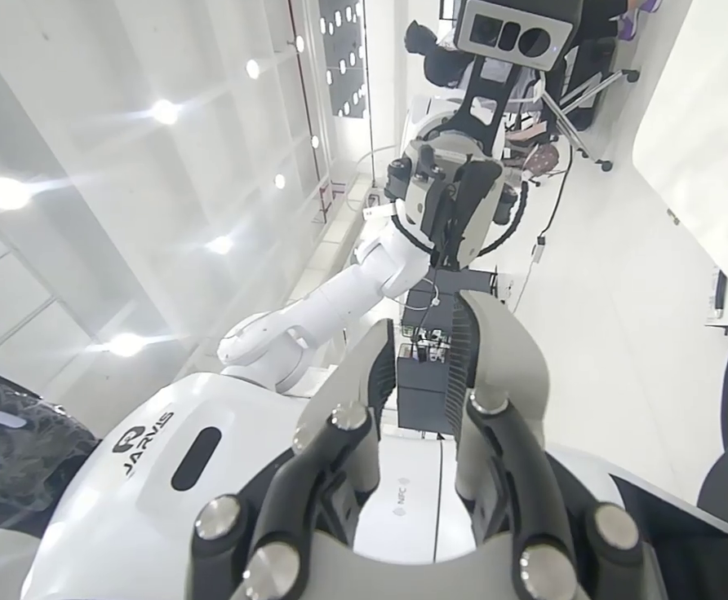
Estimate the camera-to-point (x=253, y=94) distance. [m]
About 6.02 metres.
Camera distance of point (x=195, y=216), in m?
About 5.45 metres.
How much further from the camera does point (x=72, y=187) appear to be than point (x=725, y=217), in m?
About 4.07 metres.
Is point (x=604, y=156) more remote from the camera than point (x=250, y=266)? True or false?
False.
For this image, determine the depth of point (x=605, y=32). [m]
About 2.00 metres.
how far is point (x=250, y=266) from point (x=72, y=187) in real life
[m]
About 2.37 metres.
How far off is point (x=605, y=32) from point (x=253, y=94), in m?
About 5.28 metres.
